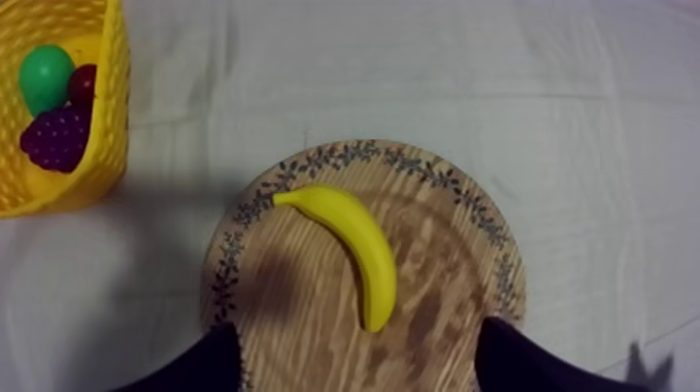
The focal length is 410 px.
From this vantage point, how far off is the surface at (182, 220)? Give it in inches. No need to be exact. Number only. 15
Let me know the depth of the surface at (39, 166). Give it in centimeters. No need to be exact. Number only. 36
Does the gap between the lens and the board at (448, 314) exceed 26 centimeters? Yes
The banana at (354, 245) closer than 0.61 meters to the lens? Yes
